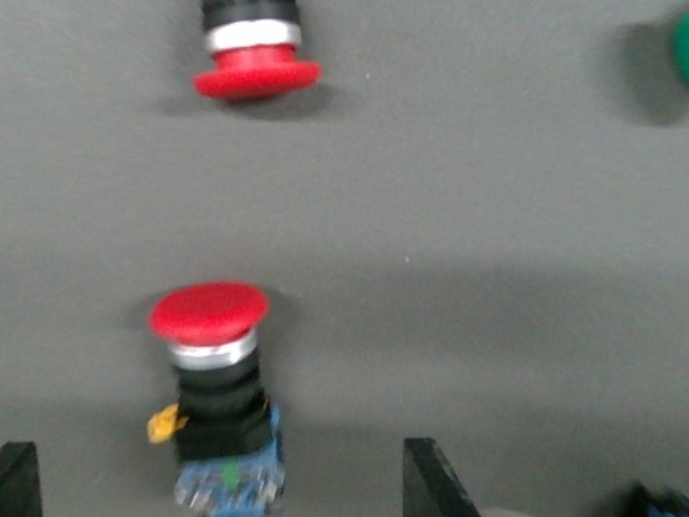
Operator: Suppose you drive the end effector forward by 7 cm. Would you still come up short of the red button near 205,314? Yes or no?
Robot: No
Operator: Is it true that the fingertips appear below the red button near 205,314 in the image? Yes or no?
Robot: Yes
